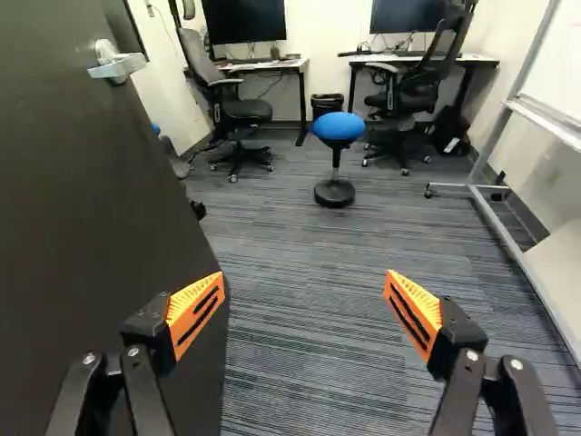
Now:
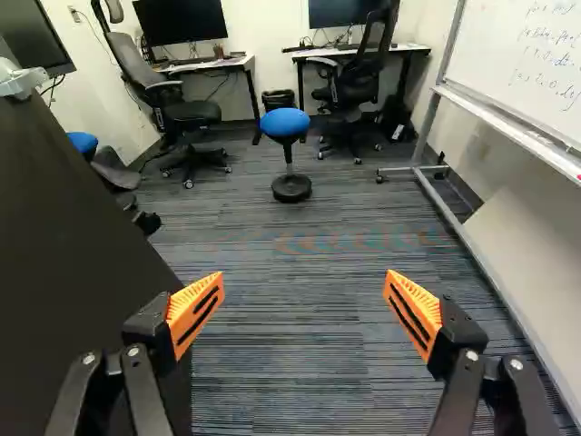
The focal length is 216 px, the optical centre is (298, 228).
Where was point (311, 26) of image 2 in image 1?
[371, 31]
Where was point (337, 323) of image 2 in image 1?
[375, 340]
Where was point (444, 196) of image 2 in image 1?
[503, 220]
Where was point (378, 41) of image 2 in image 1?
[446, 49]
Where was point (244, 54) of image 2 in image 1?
[299, 56]
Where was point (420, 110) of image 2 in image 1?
[481, 124]
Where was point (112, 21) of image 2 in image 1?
[185, 17]
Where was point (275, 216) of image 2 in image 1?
[315, 220]
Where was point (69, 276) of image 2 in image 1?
[145, 258]
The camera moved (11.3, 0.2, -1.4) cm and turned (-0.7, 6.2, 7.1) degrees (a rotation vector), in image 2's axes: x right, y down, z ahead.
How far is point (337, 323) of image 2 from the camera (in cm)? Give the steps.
Same point in image 1: (375, 340)
Lens distortion: small
Without the rotation = (375, 340) rotated by (0.7, -6.2, -7.1) degrees = (362, 324)
Shift in x = 362 − 337 = 25 px
Pixels from centre = 362 − 298 = 64 px
Depth = (focal length × move right − pixels from centre × move ahead) / shift = (216 × 11.3 − 64 × (-1.4)) / 25 = (2440.8 − (-89.6)) / 25 = 2530.4 / 25 = 101.2 cm
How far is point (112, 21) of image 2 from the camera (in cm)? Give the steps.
Same point in image 1: (185, 17)
Lens distortion: too large to triangulate
Estimated depth ≈ 137.2 cm
